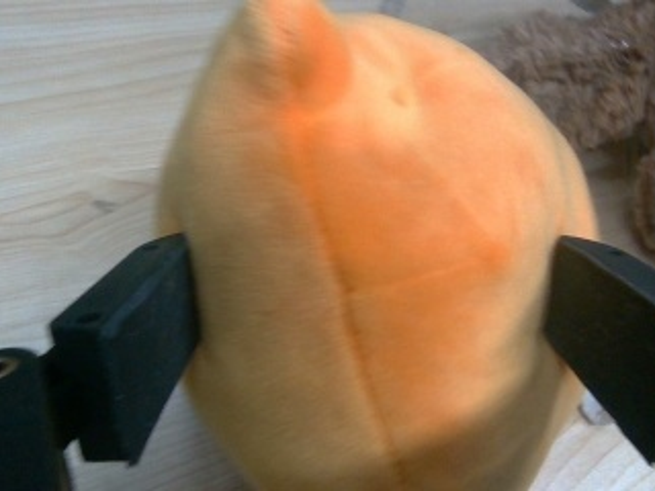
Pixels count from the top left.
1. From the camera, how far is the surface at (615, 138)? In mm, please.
237
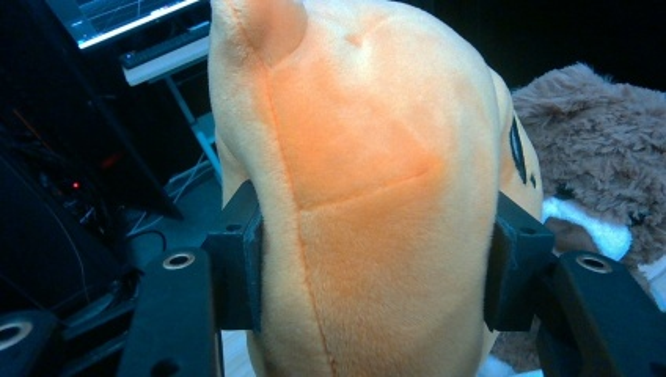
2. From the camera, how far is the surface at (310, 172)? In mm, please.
71
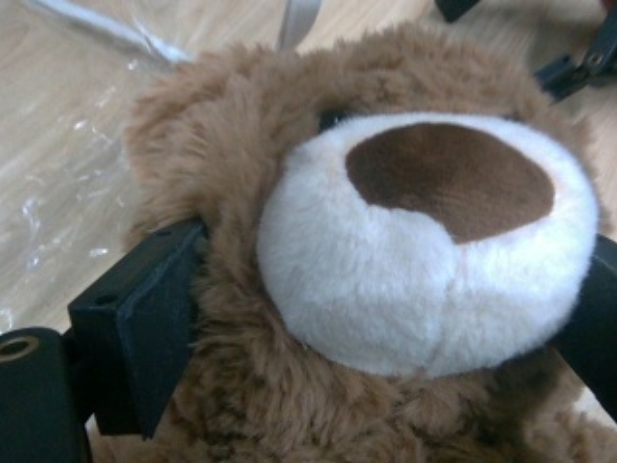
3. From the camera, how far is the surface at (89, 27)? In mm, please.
242
